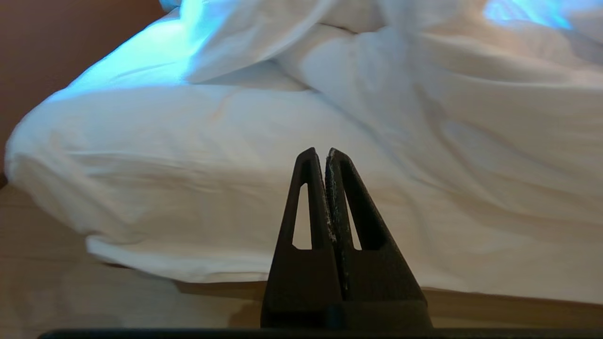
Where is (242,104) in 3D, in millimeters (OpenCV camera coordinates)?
(-102, -114, 520)

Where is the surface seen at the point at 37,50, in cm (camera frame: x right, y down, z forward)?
(-113.4, -51.9, 130.1)

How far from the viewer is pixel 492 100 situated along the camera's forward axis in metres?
0.28

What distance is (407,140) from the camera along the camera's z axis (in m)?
0.41

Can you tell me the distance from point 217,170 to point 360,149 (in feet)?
0.70

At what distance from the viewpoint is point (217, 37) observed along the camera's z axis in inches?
20.72

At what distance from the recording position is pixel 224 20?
51.0 centimetres

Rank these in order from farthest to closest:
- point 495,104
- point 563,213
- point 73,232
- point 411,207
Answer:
1. point 73,232
2. point 411,207
3. point 563,213
4. point 495,104

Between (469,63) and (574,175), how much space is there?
0.486ft

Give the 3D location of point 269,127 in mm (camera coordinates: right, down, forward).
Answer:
(-52, -68, 477)

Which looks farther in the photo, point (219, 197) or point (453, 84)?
point (219, 197)

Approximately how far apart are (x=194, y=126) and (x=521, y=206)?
0.47 meters

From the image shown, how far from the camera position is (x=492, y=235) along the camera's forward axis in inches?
17.69

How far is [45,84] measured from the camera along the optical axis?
1344 mm

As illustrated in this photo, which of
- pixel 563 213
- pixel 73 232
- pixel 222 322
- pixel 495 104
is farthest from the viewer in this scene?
pixel 73 232

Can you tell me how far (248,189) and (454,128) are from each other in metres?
0.29

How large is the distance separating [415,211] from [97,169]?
511mm

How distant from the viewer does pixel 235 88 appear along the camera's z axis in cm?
56.1

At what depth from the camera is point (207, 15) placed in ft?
1.79

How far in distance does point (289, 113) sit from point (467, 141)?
0.859 ft

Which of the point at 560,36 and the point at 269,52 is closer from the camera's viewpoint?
the point at 269,52

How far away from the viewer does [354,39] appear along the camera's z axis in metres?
0.50

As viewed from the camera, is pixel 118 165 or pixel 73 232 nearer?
pixel 118 165
